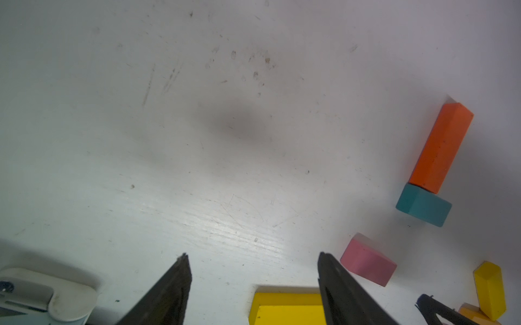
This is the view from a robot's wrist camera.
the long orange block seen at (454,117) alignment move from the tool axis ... Right 20.3 cm; up 4.0 cm
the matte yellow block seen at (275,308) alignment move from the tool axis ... Right 1.6 cm; down 10.6 cm
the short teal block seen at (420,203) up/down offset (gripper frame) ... Down 3.9 cm
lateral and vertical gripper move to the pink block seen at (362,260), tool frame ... Right 10.8 cm; down 8.5 cm
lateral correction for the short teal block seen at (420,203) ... Right 17.4 cm
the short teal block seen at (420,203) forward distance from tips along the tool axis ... 9.2 cm
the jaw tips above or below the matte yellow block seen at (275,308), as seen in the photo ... Above
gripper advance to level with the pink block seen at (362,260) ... 6.3 cm
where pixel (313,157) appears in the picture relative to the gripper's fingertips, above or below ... Above
